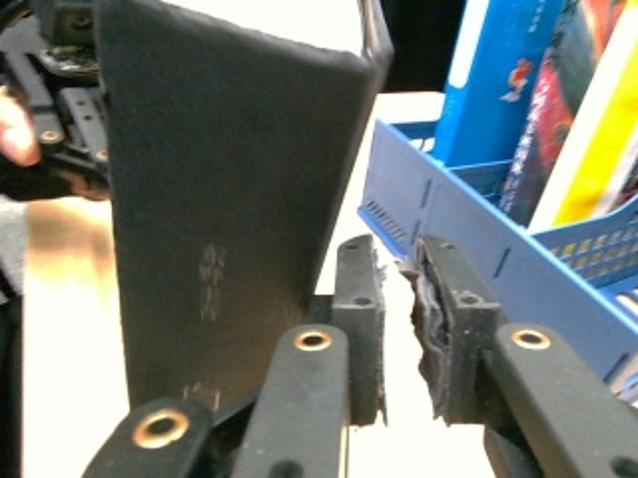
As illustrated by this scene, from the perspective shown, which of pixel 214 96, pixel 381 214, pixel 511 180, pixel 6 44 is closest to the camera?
pixel 214 96

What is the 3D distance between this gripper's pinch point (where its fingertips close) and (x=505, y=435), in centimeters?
5.2

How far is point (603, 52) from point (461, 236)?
0.505 feet

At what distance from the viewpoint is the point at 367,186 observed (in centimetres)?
38.6

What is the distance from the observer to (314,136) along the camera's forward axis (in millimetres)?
92

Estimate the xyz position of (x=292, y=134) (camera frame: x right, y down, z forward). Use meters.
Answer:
(-0.005, -0.022, 0.091)

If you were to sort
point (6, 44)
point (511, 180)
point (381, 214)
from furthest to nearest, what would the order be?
point (381, 214) > point (511, 180) > point (6, 44)

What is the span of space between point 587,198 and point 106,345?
33.3cm

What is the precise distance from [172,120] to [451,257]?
0.06 m

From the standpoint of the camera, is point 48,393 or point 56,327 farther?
point 56,327

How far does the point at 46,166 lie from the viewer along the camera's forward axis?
24.2 cm

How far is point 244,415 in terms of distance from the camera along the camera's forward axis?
0.07m

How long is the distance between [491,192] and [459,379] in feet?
0.97

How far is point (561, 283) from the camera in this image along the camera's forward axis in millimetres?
214

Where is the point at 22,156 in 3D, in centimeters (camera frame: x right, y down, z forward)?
(-15.3, -4.3, 23.8)

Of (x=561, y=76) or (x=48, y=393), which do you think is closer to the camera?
(x=48, y=393)

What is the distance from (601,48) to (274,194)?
0.931 feet

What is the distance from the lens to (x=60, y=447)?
21.8 cm

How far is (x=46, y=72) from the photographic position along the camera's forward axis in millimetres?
223

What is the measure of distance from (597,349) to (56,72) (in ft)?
0.97

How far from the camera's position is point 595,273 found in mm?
320

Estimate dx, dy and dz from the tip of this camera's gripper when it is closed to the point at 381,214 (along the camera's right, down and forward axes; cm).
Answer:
(3.6, -2.8, 26.3)

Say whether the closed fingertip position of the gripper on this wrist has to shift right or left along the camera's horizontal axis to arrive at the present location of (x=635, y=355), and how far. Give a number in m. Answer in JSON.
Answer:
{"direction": "right", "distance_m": 0.125}

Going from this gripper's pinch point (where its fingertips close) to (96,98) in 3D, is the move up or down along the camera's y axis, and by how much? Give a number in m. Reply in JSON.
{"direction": "up", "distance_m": 0.077}

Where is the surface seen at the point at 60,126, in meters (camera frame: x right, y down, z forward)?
(-0.127, -0.056, 0.225)

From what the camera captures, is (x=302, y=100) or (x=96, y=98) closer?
(x=302, y=100)

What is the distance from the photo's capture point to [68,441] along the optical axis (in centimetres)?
22.1
